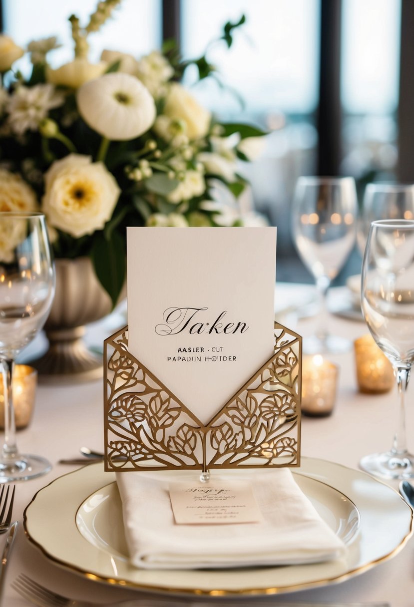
With the gripper opened to 55 millimetres, will the white place card at (x=202, y=308) fit between the fingers?
A) Yes B) No
Answer: B
Judging true size rather than image size, which is larger, the fluted metal vase at (x=72, y=324) or the dinner plate at (x=109, y=548)?
A) the fluted metal vase B) the dinner plate
Answer: B
Length of the straight line joining the wine glass at (x=324, y=242) and the fluted metal vase at (x=72, y=324)?
A) 251 millimetres B) 513 millimetres C) 359 millimetres
Answer: C
